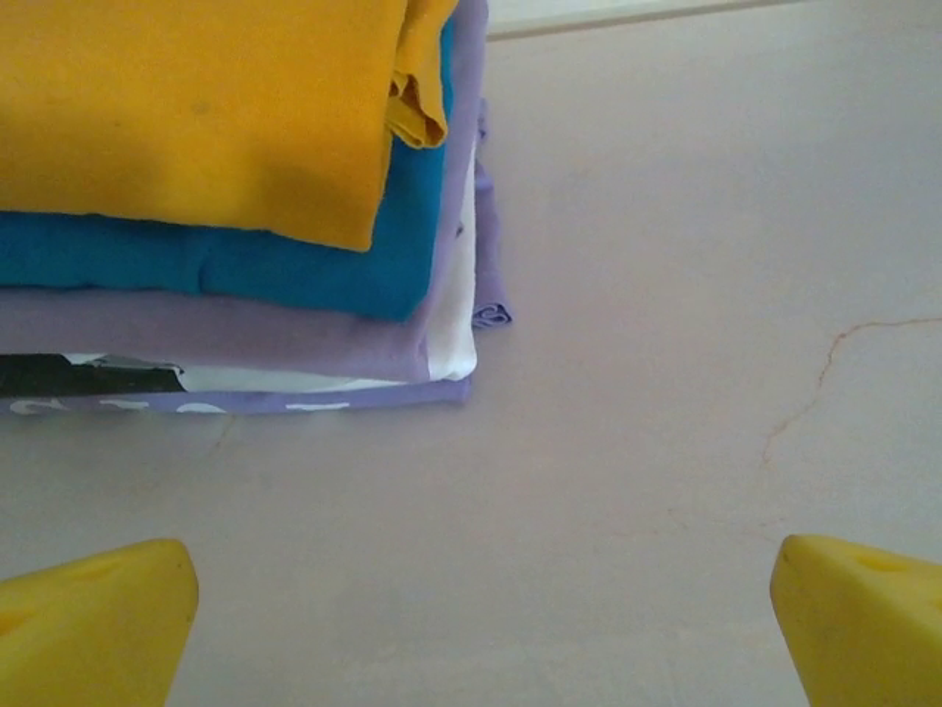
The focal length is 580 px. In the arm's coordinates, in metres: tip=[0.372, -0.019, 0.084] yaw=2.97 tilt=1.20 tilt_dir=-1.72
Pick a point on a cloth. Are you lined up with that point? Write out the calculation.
Cloth: pixel (237, 114)
Where the gripper would land if lowered vertically: (505, 680)
Offset right in the image ≈ -0.045 m
Offset up in the image ≈ 0.077 m
Image right, in the arm's axes = (cos(yaw), sin(yaw)) = (cos(2.97), sin(2.97)) = (-0.985, 0.171)
Image up, in the arm's axes = (-sin(yaw), cos(yaw)) = (-0.171, -0.985)
Move = offset right × image right + offset up × image up = -0.045 × (-0.985, 0.171) + 0.077 × (-0.171, -0.985) = (0.031, -0.084) m
Target = tip + move = (0.372, -0.019) + (0.031, -0.084) = (0.403, -0.103) m
Length of the move = √(0.031² + (-0.084)²) = 0.090 m
Lined up (within 0.02 m)? 0.090 ≥ 0.02, so no
